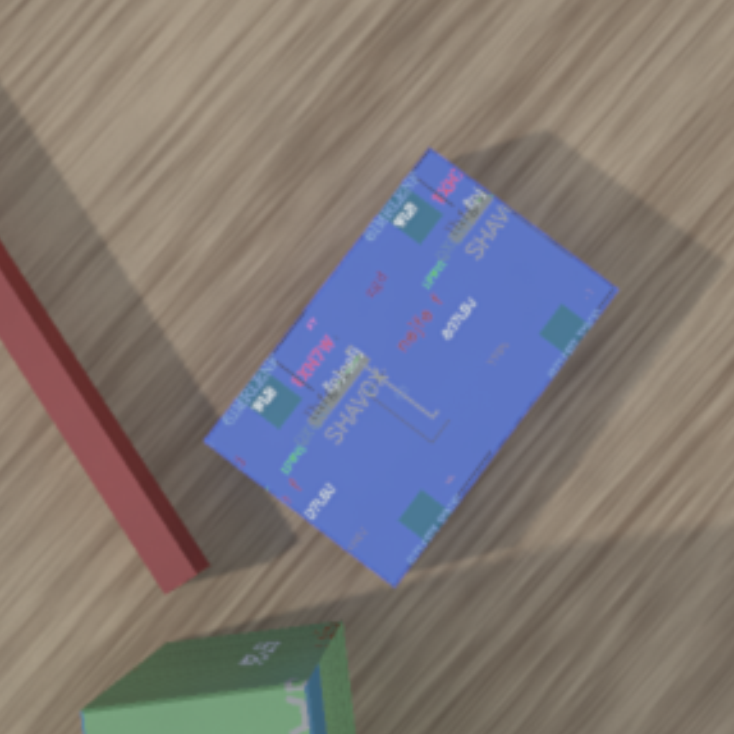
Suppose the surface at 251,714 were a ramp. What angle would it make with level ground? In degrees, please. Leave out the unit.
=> 0
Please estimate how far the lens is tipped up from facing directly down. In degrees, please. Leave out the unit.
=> 5
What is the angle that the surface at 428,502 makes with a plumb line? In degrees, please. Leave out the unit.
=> 90
